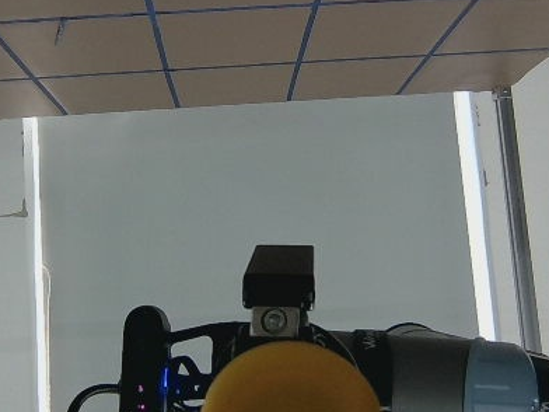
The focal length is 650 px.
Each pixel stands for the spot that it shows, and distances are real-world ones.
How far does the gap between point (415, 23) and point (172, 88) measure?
1.577ft

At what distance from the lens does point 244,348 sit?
0.301 meters

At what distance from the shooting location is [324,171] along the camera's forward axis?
7.695 feet

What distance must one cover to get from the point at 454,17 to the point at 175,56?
46.0 cm

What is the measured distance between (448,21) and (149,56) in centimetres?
49.7

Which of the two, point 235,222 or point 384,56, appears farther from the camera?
point 235,222

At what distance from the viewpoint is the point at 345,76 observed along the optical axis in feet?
4.221

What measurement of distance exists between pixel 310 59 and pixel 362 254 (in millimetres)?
1246

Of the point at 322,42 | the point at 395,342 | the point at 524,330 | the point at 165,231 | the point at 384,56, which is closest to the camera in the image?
the point at 395,342

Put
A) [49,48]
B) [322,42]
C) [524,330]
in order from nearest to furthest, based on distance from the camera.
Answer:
1. [49,48]
2. [322,42]
3. [524,330]

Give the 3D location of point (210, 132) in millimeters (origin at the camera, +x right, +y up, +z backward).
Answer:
(-232, 268, -2350)

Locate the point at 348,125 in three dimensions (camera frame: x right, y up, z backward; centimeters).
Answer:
(26.5, 29.1, -236.2)

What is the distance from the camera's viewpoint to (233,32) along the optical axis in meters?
1.030

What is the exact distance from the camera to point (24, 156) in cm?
232.0

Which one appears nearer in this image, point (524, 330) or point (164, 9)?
point (164, 9)

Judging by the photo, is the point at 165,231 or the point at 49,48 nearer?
the point at 49,48

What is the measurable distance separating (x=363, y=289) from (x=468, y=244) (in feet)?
1.326

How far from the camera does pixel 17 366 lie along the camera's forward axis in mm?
2278

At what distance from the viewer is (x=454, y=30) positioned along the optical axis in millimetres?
1105

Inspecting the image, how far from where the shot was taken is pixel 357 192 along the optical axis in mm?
2340

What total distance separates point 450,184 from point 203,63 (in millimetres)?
1422

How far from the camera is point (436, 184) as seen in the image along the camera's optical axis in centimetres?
234.7

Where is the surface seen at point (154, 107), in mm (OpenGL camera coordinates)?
(-256, 211, -1377)
